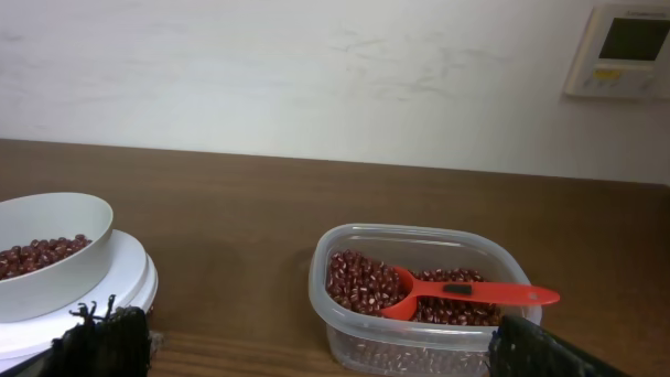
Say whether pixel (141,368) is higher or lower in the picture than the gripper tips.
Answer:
Lower
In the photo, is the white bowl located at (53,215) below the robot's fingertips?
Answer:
No
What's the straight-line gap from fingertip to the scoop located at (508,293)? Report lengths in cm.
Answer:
20.3 cm
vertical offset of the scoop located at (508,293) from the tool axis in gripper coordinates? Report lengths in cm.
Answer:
9.3 cm down
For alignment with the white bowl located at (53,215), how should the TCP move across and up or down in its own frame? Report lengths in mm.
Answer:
244 mm to the left; 74 mm down
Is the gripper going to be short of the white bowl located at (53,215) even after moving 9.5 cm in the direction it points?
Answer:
Yes
